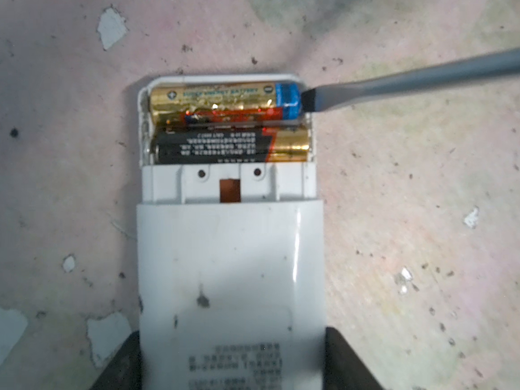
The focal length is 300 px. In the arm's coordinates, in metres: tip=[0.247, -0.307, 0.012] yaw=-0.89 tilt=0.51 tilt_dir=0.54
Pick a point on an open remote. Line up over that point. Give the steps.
Open remote: pixel (230, 270)
Where the gripper would land: (229, 343)
Offset right in the picture ≈ 0.000 m
Offset up in the picture ≈ 0.023 m
Picture right, in the arm's axes = (cos(yaw), sin(yaw)) = (cos(-0.89), sin(-0.89)) = (0.629, -0.777)
Picture up, in the arm's axes = (-sin(yaw), cos(yaw)) = (0.777, 0.629)
Move = offset right × picture right + offset up × picture up = 0.000 × (0.629, -0.777) + 0.023 × (0.777, 0.629) = (0.018, 0.014) m
Target = tip + move = (0.247, -0.307) + (0.018, 0.014) = (0.265, -0.293) m
Distance to move = √(0.018² + 0.014²) = 0.023 m
Lined up before the move (within 0.02 m)? 0.023 ≥ 0.02, so no
